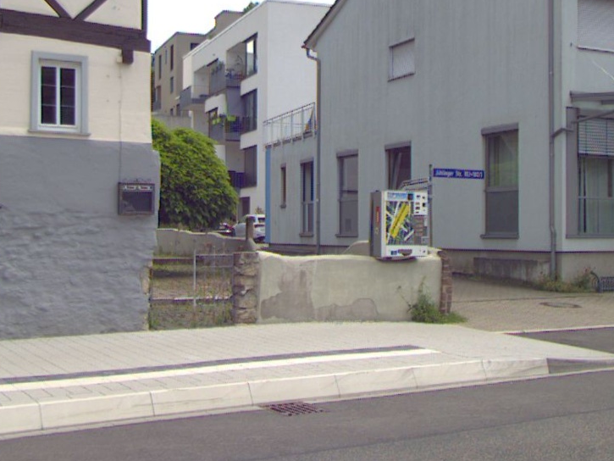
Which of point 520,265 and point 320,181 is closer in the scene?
point 520,265

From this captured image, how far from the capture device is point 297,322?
1201 centimetres

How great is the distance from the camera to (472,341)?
1073 cm

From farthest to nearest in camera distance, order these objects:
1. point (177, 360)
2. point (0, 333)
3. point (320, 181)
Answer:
1. point (320, 181)
2. point (0, 333)
3. point (177, 360)

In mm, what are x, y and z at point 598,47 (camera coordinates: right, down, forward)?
(7023, -4265, 20860)

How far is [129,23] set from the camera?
11.3 m

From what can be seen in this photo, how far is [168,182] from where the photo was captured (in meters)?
21.0

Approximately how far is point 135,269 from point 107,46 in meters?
2.94

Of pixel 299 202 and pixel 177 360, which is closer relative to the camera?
pixel 177 360

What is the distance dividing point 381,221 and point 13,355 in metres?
6.43

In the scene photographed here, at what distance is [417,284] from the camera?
554 inches

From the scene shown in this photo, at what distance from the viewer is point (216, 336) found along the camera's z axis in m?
10.5

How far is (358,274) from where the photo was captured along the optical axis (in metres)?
13.4

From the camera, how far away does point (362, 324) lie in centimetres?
1182

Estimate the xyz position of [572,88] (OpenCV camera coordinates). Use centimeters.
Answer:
(616, -320, 2011)

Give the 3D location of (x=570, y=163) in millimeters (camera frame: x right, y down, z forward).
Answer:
(6224, -1527, 20427)

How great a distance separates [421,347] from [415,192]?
4413 mm

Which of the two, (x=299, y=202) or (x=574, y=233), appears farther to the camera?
(x=299, y=202)

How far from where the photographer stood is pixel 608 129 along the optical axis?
69.0 feet

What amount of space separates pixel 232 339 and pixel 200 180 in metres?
11.7

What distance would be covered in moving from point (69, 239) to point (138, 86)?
2245 millimetres

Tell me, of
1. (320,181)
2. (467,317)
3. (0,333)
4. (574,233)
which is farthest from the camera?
(320,181)

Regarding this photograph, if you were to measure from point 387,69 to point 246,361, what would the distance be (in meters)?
19.0
